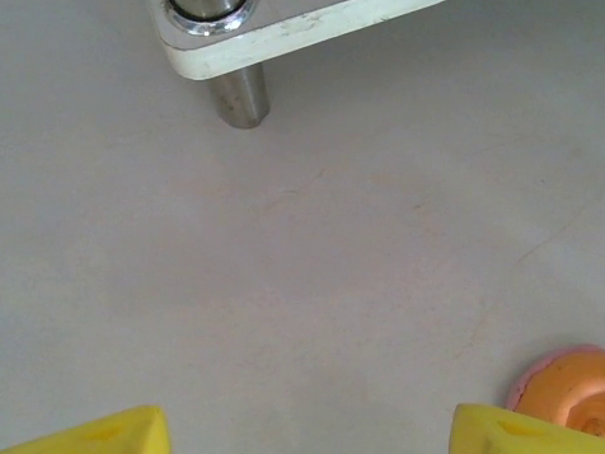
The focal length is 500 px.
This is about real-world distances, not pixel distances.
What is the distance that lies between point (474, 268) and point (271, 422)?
97 millimetres

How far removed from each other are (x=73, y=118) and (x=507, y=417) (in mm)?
215

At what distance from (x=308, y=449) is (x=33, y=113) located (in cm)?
18.8

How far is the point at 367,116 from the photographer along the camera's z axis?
0.219 m

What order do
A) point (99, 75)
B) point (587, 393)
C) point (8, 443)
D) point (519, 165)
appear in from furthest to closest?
1. point (99, 75)
2. point (519, 165)
3. point (8, 443)
4. point (587, 393)

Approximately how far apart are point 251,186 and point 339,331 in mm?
70

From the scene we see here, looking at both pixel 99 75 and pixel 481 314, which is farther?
pixel 99 75

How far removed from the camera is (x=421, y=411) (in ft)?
0.582

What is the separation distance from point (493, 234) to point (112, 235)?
6.09 inches

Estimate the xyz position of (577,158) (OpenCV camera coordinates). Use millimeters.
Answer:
(114, -28, 207)

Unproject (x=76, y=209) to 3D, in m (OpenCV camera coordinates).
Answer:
(-0.096, -0.007, 0.211)

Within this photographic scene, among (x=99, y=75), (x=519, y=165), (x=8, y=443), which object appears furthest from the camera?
(x=99, y=75)

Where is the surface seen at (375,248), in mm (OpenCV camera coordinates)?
(29, 9, 199)

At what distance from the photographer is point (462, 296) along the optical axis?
191mm

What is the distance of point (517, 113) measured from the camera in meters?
0.216

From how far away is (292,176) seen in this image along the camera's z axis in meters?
0.211

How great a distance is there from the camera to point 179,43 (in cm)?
15.9

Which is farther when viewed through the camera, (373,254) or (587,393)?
(373,254)

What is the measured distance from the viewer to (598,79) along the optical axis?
0.219m

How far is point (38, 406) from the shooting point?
0.184m

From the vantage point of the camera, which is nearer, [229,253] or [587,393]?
[587,393]

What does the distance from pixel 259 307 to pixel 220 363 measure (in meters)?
0.026

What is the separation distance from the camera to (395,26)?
0.234 m
